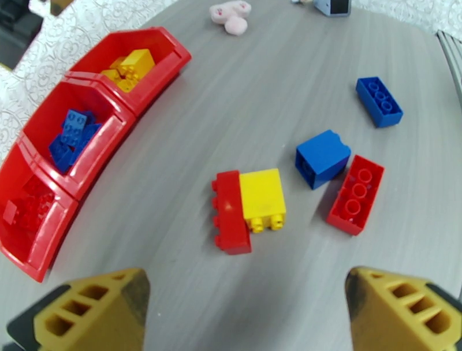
Question: Is it untrue that the blue block located at [322, 157] is not left of the red brick located at [231, 212]?
Answer: no

Question: If the blue block located at [322, 157] were shoved straight toward the red brick located at [231, 212], which way would it slide in the camera's view, left or right?
Answer: left

